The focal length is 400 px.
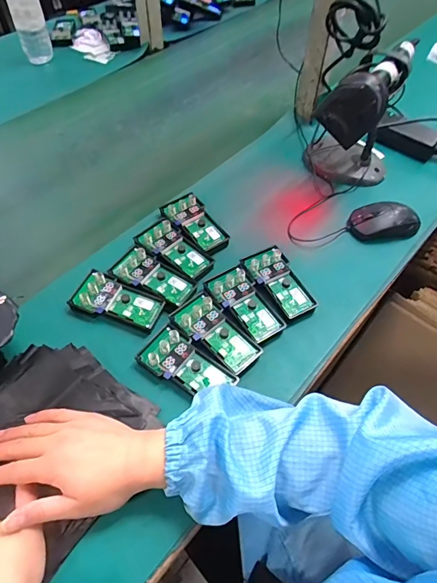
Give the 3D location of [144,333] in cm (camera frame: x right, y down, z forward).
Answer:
(-9.6, 5.4, 52.5)

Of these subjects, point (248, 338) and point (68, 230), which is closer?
point (248, 338)

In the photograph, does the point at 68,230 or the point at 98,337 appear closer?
the point at 98,337

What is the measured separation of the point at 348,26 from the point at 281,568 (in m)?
0.813

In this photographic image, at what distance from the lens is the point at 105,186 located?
73.7 centimetres

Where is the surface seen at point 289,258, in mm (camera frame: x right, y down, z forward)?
(106, -48, 599)

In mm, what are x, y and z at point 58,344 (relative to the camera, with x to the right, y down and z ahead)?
(-201, 66, 509)

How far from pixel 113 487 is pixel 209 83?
90.2 centimetres

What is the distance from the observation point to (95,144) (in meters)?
0.781

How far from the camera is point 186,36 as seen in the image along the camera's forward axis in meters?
1.071

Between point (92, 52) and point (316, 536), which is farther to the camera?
point (92, 52)

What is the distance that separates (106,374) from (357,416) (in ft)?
0.931

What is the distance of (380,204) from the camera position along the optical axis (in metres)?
0.644

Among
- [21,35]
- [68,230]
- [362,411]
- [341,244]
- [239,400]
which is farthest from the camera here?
[21,35]

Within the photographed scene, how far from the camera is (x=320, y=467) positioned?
1.261 ft

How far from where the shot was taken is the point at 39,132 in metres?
0.796

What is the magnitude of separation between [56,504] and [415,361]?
2.085ft

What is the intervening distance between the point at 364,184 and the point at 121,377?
0.531 metres

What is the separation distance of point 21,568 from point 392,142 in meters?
0.887

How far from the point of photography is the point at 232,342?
510 millimetres

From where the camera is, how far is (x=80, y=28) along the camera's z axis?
106.2 cm

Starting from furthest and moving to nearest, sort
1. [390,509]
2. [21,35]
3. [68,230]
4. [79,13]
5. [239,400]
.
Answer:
[79,13]
[21,35]
[68,230]
[239,400]
[390,509]

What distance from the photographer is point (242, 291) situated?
1.804 feet
